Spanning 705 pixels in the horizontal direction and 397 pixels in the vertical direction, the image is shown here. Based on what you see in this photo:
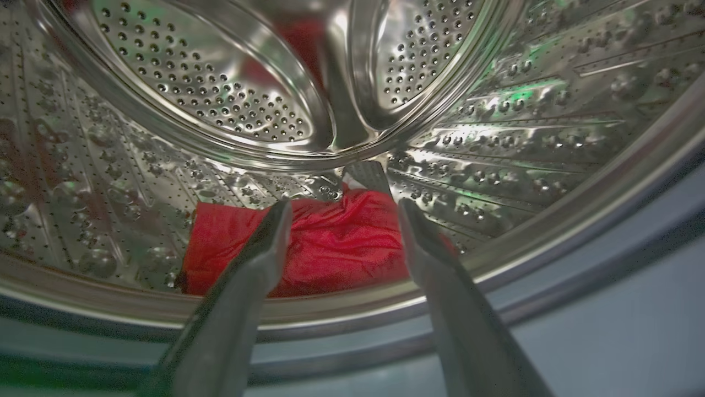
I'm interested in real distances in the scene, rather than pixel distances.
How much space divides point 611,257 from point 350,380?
163 millimetres

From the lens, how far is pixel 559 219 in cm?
17.3

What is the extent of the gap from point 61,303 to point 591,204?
0.281m

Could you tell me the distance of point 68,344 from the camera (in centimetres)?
10.9

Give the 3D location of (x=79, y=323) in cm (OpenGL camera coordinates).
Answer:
(-12.0, -5.8, -11.5)

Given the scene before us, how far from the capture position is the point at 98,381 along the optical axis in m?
0.110

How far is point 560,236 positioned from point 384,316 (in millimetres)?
122

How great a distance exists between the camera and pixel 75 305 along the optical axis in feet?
0.386

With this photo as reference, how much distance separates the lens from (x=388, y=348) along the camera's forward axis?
0.174 metres

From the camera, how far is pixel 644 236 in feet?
0.444

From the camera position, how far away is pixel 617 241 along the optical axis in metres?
0.144

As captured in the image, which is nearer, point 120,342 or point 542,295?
point 120,342

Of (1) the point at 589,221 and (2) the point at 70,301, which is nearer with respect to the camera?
(2) the point at 70,301

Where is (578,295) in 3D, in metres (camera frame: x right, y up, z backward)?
(0.127, -0.058, -0.148)

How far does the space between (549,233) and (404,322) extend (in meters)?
0.110

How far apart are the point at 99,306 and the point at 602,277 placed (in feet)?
0.839

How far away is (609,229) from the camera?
0.150 meters

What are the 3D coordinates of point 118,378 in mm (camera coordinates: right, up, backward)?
(-103, -82, -115)

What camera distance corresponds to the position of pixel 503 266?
18.0cm

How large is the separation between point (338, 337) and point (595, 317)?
0.143 metres
